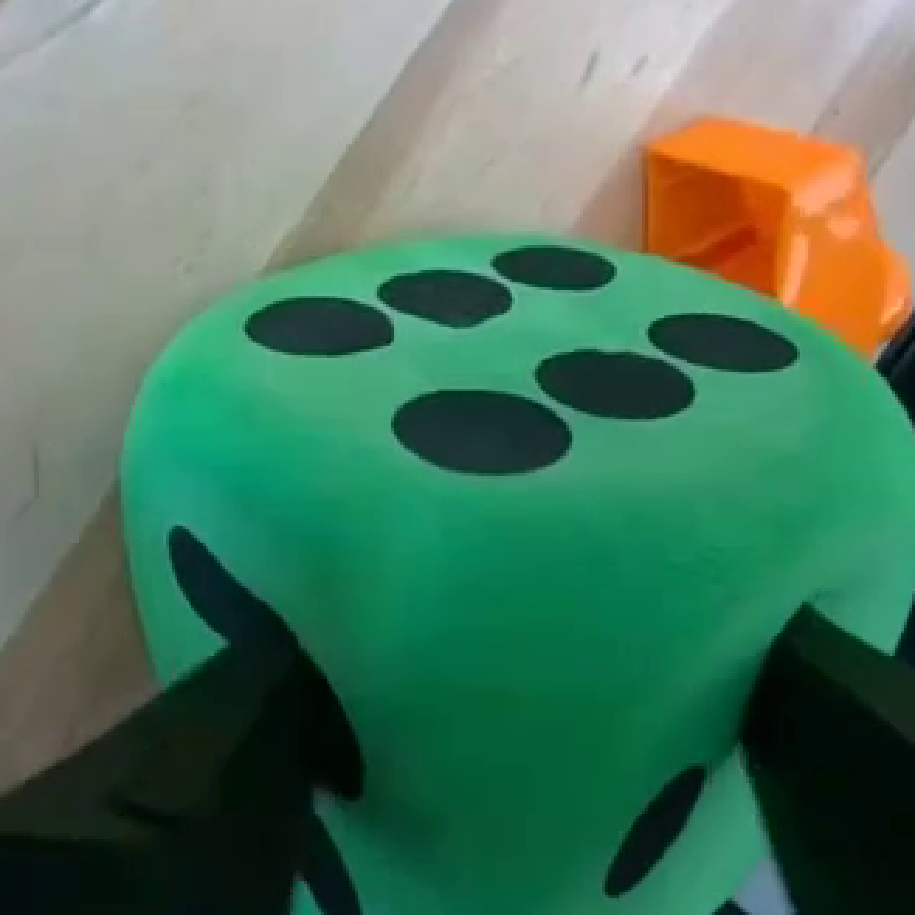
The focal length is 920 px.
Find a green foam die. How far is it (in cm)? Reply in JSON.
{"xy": [522, 491], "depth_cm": 8.3}
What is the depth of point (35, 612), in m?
0.12
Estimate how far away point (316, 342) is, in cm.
10.2
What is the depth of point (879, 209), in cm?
19.5
